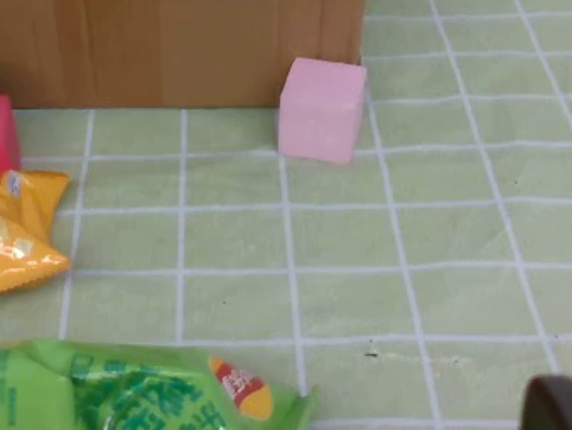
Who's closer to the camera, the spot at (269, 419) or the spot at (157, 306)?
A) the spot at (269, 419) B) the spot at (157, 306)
A) the spot at (269, 419)
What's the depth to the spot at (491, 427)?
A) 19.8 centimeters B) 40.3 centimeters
B) 40.3 centimeters
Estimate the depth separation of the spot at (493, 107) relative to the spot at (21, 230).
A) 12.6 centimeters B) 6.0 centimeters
A) 12.6 centimeters
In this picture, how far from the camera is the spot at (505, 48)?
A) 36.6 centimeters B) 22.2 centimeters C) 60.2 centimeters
C) 60.2 centimeters
